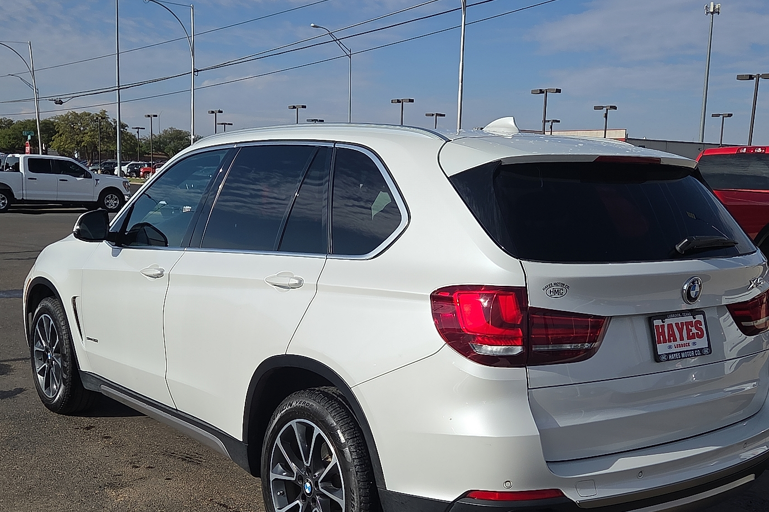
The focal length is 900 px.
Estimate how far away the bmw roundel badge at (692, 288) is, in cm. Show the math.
Endpoints: (692, 277), (692, 303)
Physical span ≈ 9.0 cm
Span in pixels = 303 - 277 = 26 px
Depth = focal length * physical span / span in pixels = 900 * 9.0 / 26 = 311.5 cm
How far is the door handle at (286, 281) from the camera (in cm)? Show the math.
Endpoints: (264, 280), (303, 280)
Physical span ≈ 14.4 cm
Span in pixels = 303 - 264 = 39 px
Depth = focal length * physical span / span in pixels = 900 * 14.4 / 39 = 332.3 cm
